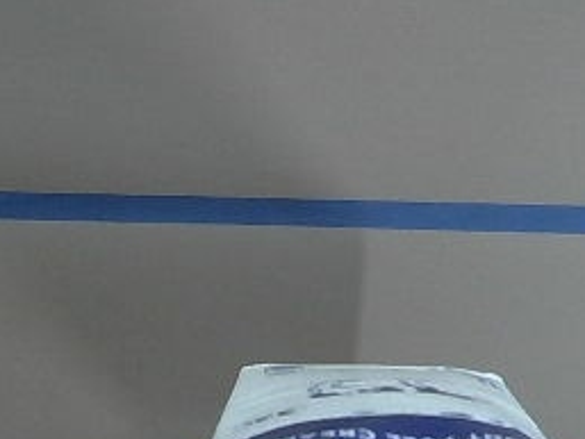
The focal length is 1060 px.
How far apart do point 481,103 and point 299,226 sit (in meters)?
0.076

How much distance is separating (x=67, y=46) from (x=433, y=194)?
0.451 ft

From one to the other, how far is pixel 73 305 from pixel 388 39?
14.4 centimetres

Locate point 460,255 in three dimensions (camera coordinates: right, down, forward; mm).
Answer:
(59, 13, 369)

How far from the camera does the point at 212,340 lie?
37.5 cm

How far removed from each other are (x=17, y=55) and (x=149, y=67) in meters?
0.046

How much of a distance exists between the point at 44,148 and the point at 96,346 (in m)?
0.072

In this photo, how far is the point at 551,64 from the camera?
0.364 m

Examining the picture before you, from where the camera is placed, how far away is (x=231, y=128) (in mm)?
370

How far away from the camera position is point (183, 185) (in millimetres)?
372

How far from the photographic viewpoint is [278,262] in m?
0.372

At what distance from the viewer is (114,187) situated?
37.3cm

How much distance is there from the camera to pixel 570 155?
36.6 centimetres

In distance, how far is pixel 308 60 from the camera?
1.204ft

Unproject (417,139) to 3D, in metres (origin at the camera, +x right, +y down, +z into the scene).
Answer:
(0.044, -0.028, 0.367)

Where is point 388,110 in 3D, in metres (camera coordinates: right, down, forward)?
(0.033, -0.038, 0.367)

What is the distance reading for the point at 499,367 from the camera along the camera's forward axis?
0.371 metres

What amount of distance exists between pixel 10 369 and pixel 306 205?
12.0cm
